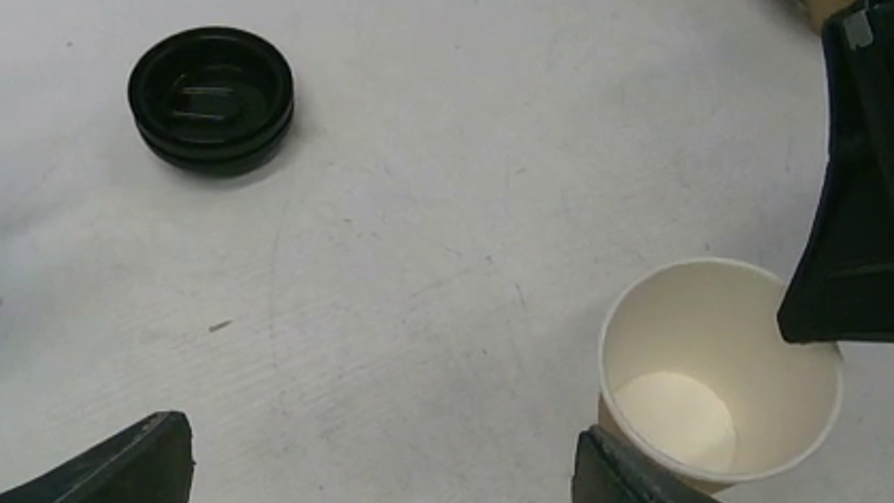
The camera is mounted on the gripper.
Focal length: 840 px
required jaw opening for the black lid at (x=209, y=92) (centimeters)	8.7
